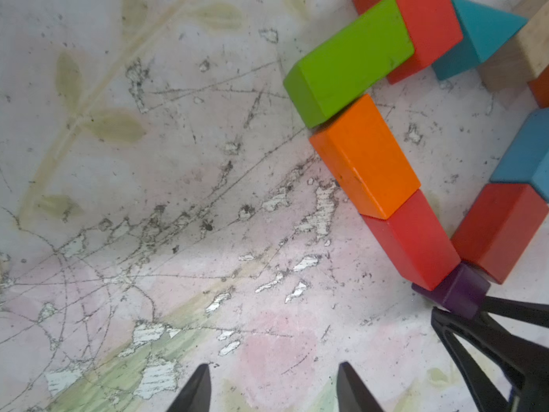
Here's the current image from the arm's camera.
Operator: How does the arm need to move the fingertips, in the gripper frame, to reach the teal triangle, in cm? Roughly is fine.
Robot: The fingertips need to go 11 centimeters right, 11 centimeters up and 11 centimeters forward.
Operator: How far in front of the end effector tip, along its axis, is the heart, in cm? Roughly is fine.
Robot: Close to 8 centimeters.
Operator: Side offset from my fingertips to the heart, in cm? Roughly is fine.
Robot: It's 5 centimeters right.
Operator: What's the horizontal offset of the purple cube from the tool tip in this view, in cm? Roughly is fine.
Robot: Approximately 12 centimeters right.
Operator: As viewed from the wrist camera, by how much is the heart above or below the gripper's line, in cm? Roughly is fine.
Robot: A correction of 6 centimeters up.
